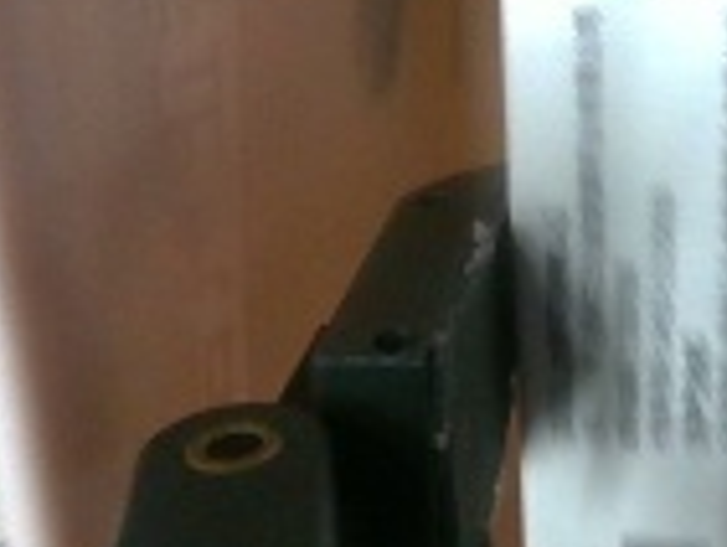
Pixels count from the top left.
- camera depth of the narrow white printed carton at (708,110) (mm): 70
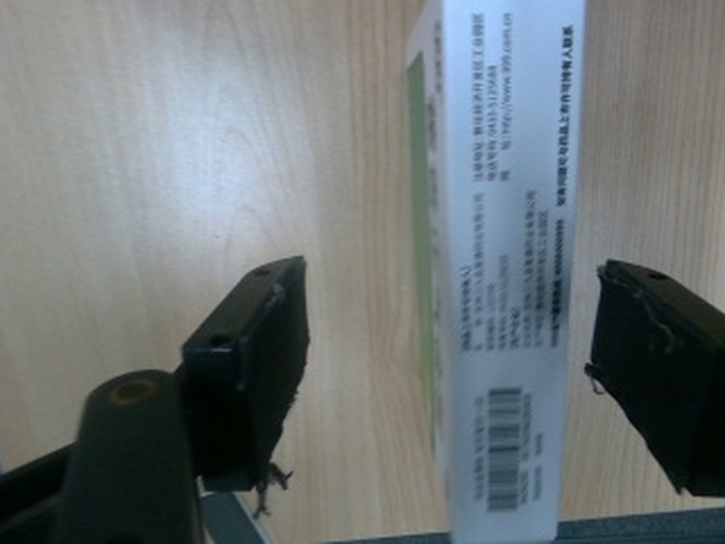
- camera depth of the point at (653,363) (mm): 79
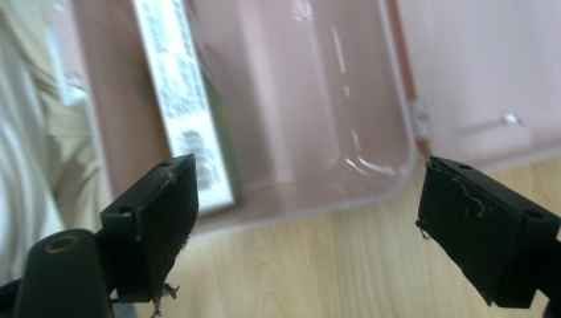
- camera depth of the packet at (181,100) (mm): 175
